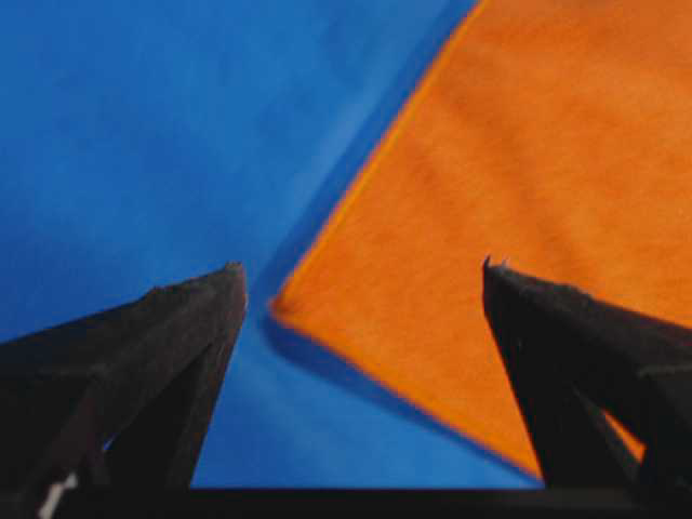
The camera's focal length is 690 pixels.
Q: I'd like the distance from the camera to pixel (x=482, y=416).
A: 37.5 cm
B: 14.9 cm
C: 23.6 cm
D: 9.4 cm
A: C
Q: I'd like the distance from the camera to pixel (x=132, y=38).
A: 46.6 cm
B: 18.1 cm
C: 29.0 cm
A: C
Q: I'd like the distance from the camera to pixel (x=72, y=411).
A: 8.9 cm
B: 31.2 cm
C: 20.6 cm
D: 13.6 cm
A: A
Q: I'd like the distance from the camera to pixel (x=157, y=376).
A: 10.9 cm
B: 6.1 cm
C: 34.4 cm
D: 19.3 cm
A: A
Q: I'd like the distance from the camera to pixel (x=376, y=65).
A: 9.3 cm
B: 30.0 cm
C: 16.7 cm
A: B
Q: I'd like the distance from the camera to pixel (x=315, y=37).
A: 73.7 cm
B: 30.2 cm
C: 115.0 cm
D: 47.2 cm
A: B
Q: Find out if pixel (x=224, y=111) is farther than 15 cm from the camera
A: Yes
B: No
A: A
